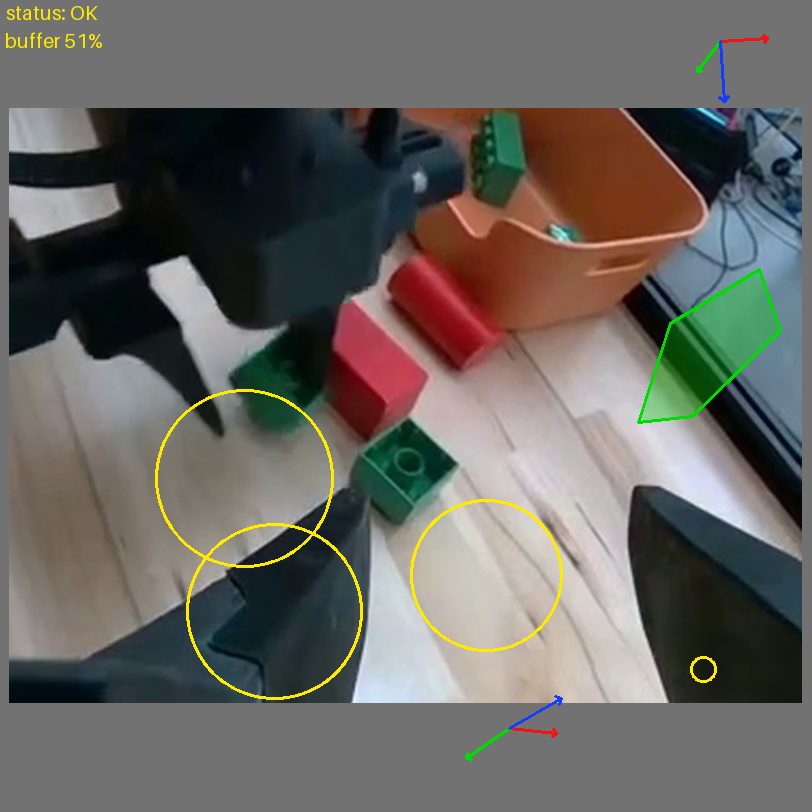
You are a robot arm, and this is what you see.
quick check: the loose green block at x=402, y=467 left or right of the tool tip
left
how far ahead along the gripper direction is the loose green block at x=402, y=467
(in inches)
7
